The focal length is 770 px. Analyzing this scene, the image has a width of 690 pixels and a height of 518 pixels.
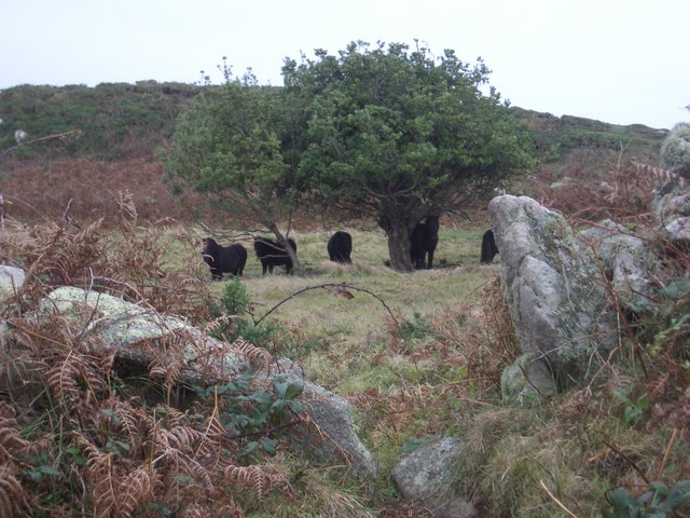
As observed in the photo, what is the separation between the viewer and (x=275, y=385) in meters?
4.58

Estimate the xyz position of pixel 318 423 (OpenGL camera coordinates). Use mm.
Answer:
(-166, -1034, -4848)

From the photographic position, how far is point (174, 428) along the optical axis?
393 cm

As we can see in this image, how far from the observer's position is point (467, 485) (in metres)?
4.54

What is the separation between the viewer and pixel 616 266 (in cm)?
523

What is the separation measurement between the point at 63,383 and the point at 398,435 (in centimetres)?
253

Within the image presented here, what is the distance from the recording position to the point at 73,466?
369 centimetres

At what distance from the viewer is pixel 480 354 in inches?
239

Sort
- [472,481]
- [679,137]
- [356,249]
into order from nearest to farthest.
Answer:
[472,481] < [679,137] < [356,249]

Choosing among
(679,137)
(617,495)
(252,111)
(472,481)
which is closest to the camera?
(617,495)

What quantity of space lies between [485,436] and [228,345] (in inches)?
65.4

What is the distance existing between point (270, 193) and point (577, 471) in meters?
16.5

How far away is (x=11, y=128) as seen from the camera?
157ft

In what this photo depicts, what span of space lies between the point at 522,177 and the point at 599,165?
14.7 meters

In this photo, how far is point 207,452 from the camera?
404 centimetres

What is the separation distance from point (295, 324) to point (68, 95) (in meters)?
49.0

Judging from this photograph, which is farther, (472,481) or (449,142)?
(449,142)

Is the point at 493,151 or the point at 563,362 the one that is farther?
the point at 493,151

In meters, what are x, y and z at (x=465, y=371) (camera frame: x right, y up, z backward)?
(0.97, -0.91, -6.24)

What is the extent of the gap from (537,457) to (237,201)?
55.0 ft

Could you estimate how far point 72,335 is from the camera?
420cm

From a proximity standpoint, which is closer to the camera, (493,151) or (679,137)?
(679,137)

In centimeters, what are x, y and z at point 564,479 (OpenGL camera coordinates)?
(116, -117, -408)
